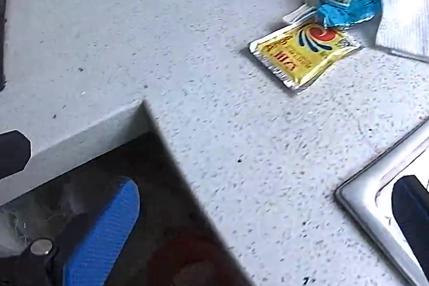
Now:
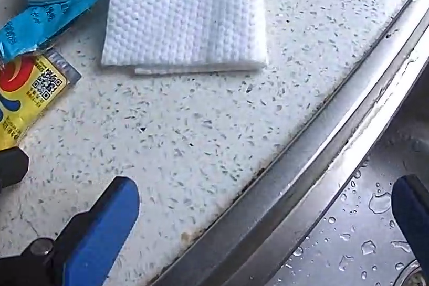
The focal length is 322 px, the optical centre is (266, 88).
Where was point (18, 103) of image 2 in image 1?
[330, 47]
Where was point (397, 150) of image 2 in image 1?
out of view
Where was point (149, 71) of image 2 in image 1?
[398, 53]
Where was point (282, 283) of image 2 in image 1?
hidden
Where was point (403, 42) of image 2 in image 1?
out of view
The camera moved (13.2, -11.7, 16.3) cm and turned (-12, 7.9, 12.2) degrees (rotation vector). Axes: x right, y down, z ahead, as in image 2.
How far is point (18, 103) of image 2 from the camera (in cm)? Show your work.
Match in image 1: (330, 47)
Lens distortion: too large to triangulate
Depth by eye: about 12.9 cm
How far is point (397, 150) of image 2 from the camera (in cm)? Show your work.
Match in image 1: out of view, so can't triangulate
Depth by eye: about 33.6 cm
